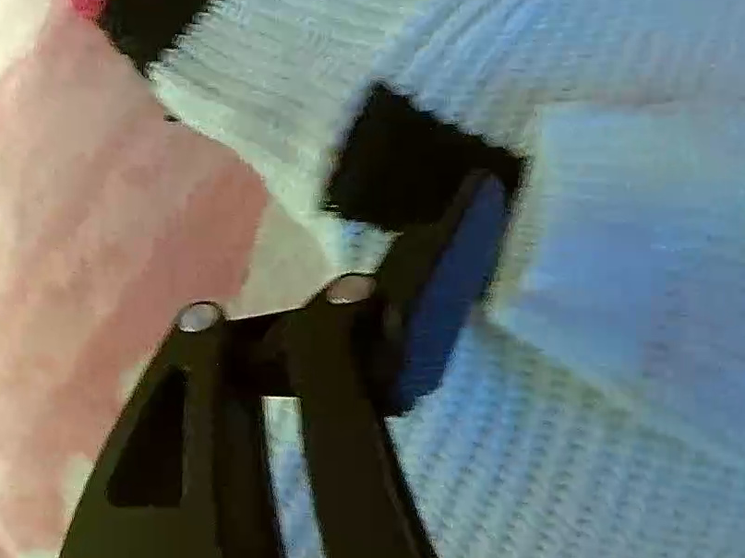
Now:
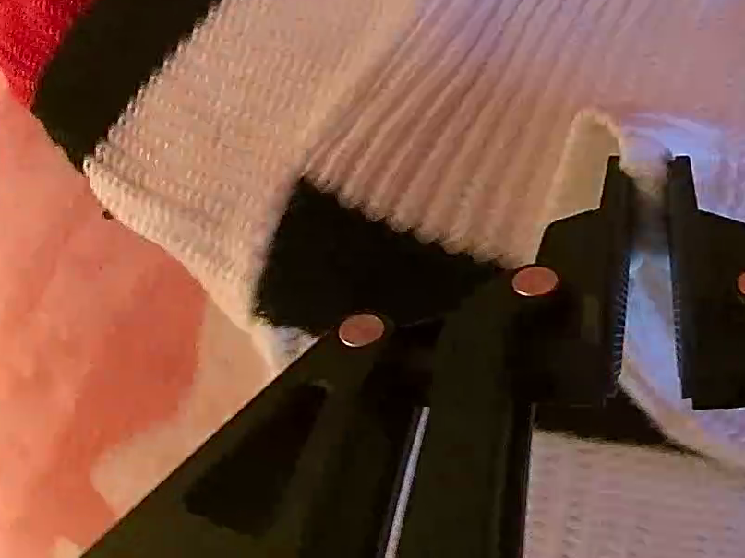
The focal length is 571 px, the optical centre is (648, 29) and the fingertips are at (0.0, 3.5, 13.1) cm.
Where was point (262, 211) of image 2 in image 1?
[337, 111]
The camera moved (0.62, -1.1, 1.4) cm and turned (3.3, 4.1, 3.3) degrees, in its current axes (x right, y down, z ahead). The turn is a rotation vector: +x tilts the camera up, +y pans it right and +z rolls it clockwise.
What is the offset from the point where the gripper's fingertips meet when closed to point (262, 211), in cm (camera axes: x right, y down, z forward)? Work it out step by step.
In image 1: (337, 111)
Lens distortion: too large to triangulate
Estimated depth ≈ 12.3 cm
Right of the camera ≈ -10.5 cm
Down from the camera ≈ 4.9 cm
From the fingertips = (right, down, depth) - fingertips = (-10.5, 4.9, 12.3) - (0.0, 3.5, 13.1) = (-10.5, 1.4, -0.8) cm
Between the fingers? no
